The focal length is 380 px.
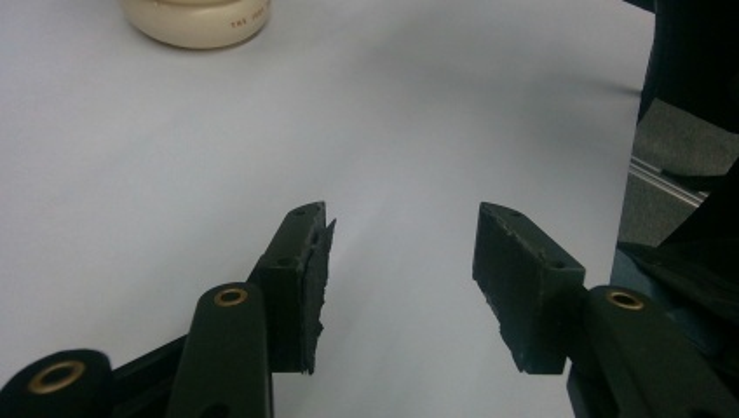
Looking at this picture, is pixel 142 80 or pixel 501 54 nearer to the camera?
pixel 142 80

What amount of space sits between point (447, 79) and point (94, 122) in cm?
24.0

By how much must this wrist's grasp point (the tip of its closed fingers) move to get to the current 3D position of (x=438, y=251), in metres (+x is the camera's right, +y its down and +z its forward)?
(0.028, 0.017, 0.096)

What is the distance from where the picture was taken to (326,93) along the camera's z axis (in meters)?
0.263

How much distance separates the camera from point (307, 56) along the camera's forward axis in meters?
0.281

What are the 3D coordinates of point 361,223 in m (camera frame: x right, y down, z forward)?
(-0.003, 0.009, 0.210)

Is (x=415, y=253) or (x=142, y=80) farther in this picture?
(x=142, y=80)

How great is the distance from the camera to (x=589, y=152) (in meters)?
0.277

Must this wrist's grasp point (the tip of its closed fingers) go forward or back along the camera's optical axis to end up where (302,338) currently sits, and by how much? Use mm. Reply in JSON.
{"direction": "back", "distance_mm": 37}

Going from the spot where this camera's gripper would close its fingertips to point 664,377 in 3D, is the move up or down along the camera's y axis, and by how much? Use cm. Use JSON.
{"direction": "down", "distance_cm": 1.6}

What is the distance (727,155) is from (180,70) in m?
1.873

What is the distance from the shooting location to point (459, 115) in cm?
27.4

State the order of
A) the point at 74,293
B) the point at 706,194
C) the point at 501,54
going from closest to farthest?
the point at 74,293
the point at 501,54
the point at 706,194

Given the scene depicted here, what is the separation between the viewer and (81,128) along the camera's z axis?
213 millimetres

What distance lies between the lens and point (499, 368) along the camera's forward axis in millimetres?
179

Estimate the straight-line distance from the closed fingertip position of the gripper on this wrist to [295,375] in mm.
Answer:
93

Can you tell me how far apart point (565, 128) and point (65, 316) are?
12.88 inches

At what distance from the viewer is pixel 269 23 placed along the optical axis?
0.969 ft

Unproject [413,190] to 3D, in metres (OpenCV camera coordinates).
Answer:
(0.028, -0.011, 0.229)

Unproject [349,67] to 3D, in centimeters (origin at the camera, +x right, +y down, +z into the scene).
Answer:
(-1.4, -10.6, 28.3)

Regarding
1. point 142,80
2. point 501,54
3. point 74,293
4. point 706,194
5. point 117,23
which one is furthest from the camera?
point 706,194

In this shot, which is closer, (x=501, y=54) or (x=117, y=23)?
(x=117, y=23)

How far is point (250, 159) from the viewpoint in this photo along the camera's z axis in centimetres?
22.1

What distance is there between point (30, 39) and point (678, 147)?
1788 millimetres

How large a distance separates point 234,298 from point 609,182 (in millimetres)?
276

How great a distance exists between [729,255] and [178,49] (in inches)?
20.78

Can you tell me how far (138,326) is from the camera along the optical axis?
0.163 metres
